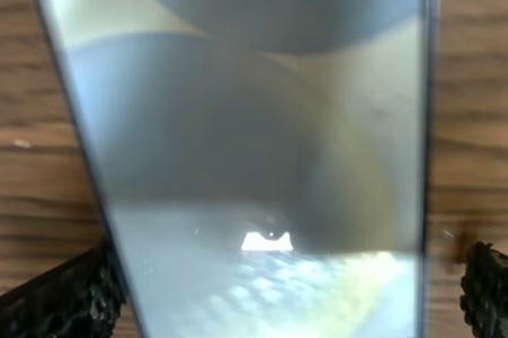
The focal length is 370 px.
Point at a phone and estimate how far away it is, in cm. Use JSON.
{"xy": [242, 45], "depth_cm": 7.5}
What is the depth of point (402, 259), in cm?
9.3
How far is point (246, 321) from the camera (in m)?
0.096
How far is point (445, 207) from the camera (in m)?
0.096
